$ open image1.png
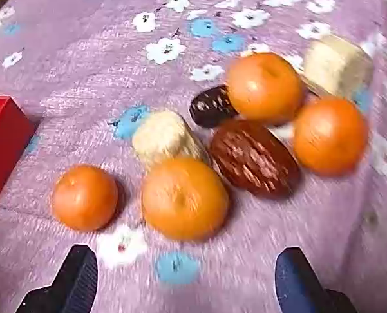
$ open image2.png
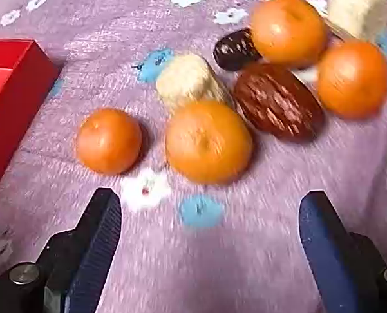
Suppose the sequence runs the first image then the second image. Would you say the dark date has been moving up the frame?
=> yes
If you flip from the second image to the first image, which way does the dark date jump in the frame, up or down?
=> down
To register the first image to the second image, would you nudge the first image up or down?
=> up
